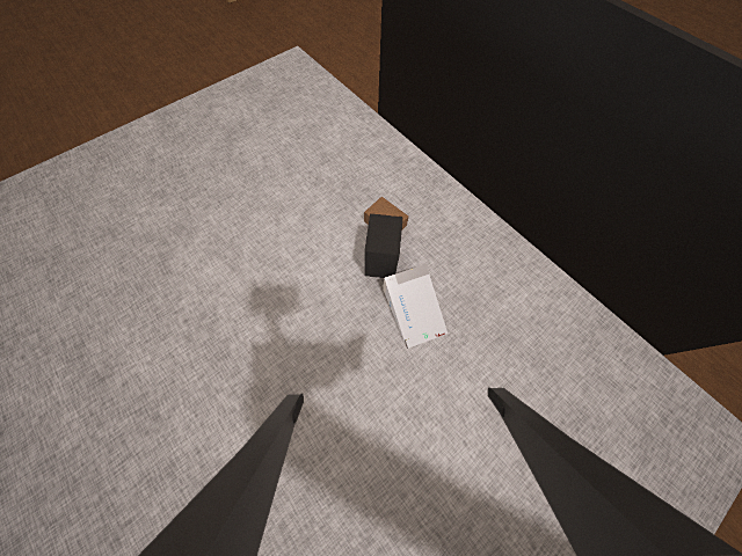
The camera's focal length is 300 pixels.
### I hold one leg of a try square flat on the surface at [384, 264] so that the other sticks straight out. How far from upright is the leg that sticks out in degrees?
90 deg

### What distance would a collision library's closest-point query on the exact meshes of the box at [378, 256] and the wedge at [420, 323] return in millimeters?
9 mm

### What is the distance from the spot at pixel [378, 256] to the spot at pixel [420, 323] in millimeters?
122 mm

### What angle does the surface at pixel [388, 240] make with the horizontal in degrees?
0 deg

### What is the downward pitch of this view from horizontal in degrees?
67 deg

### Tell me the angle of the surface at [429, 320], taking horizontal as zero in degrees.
24 deg

